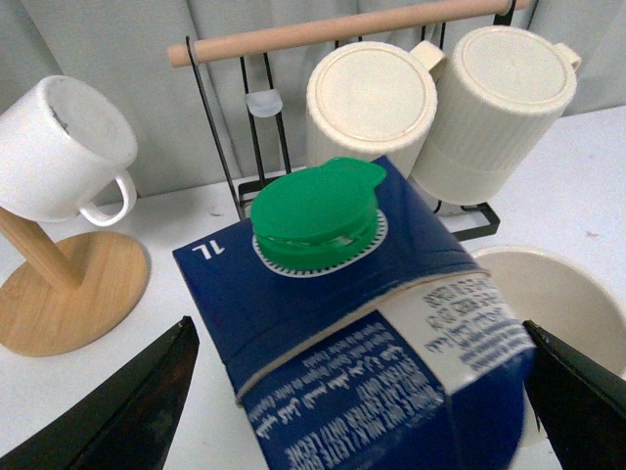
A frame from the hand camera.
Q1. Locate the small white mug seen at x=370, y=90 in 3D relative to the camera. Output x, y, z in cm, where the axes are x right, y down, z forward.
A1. (3.2, -8.4, 21.8)

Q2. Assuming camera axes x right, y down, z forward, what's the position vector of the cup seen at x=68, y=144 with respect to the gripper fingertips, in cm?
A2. (-14.4, -7.5, 11.3)

